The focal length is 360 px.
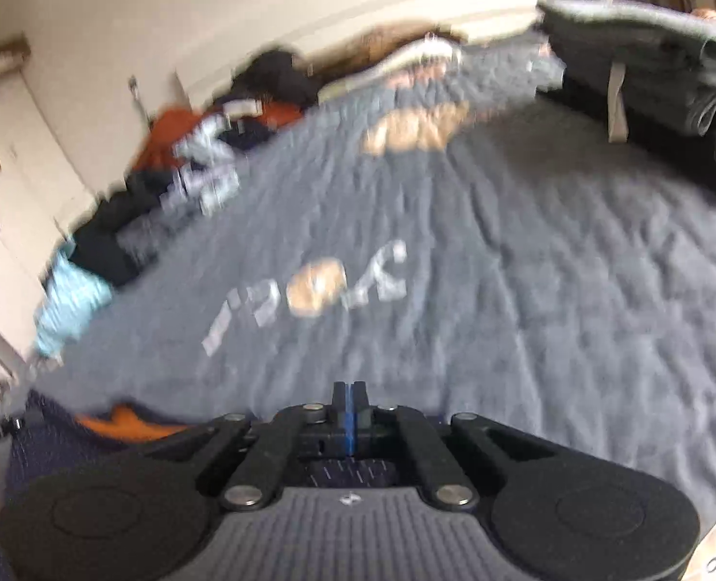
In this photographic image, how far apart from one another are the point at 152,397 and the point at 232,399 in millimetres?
109

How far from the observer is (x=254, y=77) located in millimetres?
1113

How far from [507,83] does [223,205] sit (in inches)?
24.37

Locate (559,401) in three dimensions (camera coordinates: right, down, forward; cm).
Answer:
(10.7, 5.7, 16.3)

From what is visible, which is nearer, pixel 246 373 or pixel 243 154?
pixel 246 373

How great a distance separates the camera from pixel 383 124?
2.192 ft

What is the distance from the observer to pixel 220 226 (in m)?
0.548

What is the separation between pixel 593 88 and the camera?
0.329 metres

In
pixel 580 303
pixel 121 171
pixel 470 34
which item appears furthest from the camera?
pixel 121 171

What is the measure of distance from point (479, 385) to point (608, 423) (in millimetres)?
78

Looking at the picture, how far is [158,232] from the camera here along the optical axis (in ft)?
1.871

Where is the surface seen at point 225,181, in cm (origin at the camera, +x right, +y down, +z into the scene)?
(-27.8, -23.4, 70.4)

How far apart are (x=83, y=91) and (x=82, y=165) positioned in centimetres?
52.4

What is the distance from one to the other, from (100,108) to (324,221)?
6.805 feet

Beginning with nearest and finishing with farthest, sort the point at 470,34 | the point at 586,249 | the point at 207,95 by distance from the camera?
the point at 586,249
the point at 470,34
the point at 207,95

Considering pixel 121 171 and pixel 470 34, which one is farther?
pixel 121 171

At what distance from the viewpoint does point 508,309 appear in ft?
0.734

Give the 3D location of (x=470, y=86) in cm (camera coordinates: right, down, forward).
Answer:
(25.3, -45.8, 68.2)

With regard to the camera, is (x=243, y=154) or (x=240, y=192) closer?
(x=240, y=192)

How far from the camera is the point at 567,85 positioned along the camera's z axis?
422mm

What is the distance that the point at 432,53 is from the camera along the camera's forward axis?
103.0 centimetres

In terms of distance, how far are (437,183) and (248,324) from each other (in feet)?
0.832

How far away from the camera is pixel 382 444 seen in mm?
95
